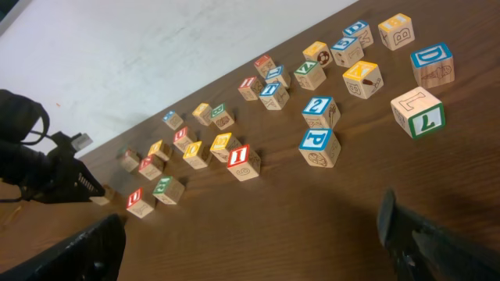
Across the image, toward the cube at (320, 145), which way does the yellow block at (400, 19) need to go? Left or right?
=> left
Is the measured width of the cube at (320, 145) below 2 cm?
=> no
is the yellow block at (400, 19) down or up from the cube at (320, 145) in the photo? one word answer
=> up
